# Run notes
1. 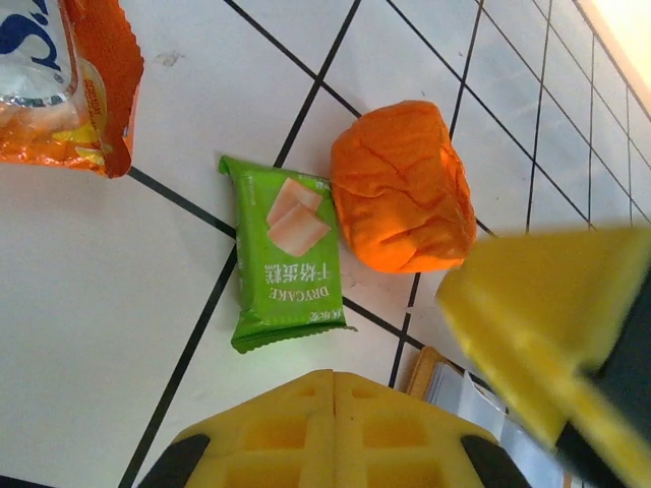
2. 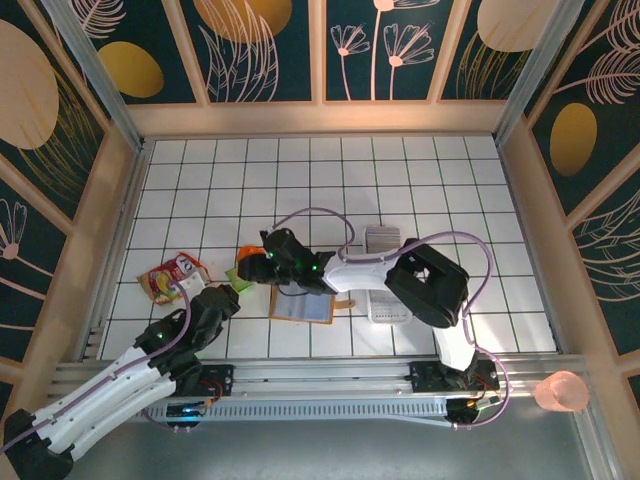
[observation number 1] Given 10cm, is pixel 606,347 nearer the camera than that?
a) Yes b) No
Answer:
a) Yes
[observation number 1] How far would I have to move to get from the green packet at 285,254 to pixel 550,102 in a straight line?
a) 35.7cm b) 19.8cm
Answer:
a) 35.7cm
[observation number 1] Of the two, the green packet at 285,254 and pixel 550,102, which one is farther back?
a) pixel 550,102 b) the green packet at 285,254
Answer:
a) pixel 550,102
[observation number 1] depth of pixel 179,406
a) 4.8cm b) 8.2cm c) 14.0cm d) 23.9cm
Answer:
c) 14.0cm
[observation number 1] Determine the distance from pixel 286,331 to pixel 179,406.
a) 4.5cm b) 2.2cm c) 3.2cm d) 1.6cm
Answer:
a) 4.5cm
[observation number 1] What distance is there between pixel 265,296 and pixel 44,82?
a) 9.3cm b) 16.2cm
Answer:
a) 9.3cm
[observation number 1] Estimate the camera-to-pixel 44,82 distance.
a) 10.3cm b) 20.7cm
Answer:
a) 10.3cm
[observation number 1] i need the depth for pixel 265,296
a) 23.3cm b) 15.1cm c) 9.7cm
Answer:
b) 15.1cm
